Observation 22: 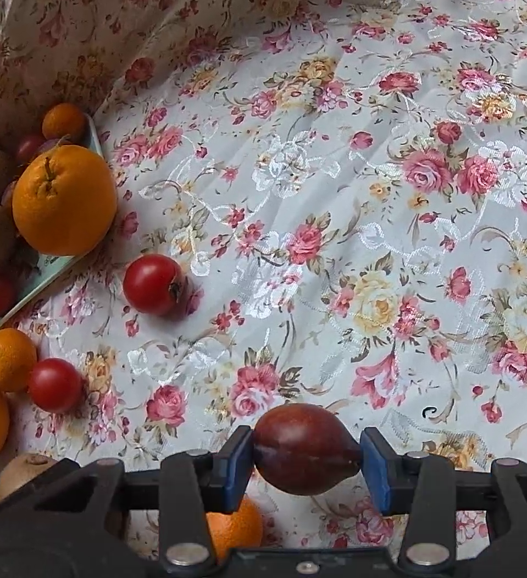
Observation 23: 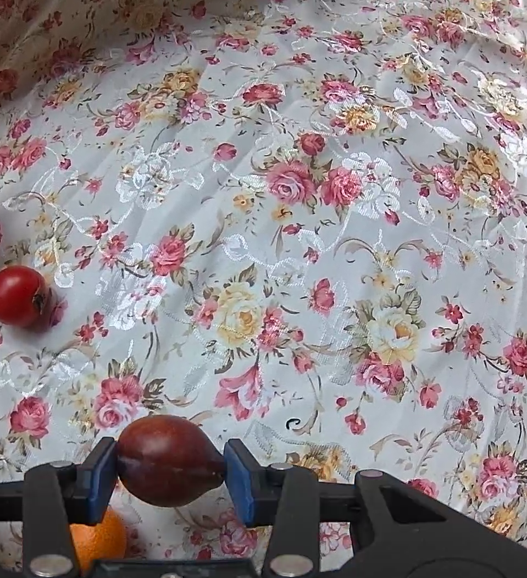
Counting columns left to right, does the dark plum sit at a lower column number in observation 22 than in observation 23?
no
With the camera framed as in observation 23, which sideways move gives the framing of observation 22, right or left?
left
